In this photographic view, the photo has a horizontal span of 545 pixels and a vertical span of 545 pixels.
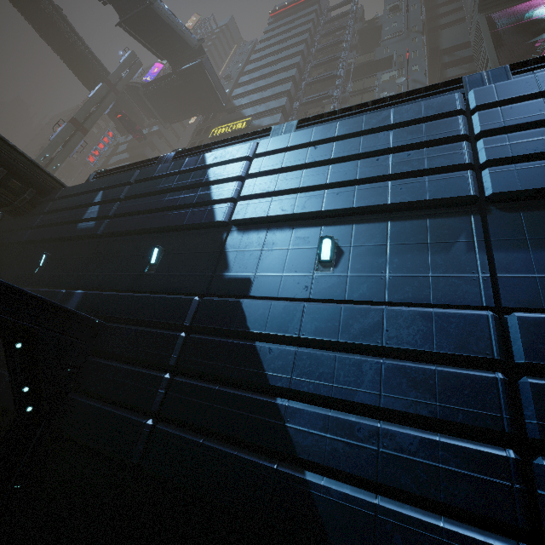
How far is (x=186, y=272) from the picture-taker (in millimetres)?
7777

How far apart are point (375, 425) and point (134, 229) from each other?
9.32m

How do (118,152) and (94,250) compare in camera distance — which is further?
(118,152)

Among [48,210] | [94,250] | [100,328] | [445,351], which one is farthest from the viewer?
[48,210]

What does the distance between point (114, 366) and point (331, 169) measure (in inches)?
295

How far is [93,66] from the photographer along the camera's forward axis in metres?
39.1

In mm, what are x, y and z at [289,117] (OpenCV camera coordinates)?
(1986, -17680, 31000)

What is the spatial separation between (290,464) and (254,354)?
1.91 metres

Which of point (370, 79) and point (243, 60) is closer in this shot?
point (370, 79)

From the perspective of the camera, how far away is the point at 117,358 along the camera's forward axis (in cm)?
708

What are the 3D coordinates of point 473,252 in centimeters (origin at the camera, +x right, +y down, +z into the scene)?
(369, -37, 501)

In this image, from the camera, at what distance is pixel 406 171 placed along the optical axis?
20.6ft

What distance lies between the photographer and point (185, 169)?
34.4 ft

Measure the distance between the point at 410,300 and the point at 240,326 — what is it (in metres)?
3.40

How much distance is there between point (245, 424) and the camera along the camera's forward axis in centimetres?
482

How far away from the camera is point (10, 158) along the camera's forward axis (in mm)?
13914

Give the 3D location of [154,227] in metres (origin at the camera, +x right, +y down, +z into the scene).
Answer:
(-4.00, -1.52, 9.23)

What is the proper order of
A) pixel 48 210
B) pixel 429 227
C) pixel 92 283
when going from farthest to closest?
pixel 48 210 > pixel 92 283 > pixel 429 227

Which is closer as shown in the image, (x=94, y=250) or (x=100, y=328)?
(x=100, y=328)

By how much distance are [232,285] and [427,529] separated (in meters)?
5.35

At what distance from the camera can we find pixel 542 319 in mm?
3951

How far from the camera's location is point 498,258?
15.7 ft

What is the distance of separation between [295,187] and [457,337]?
5.18m
